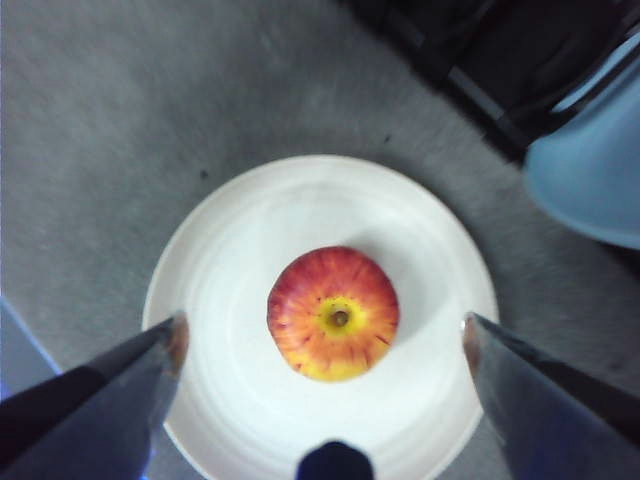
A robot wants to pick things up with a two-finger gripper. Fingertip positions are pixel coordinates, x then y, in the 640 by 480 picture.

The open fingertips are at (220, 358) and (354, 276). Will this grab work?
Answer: No

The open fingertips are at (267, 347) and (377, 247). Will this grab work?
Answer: Yes

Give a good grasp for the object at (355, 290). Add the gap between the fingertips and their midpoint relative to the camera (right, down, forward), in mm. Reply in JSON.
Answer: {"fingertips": [[266, 267], [405, 353]], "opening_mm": 87, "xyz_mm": [4, 38, 240]}

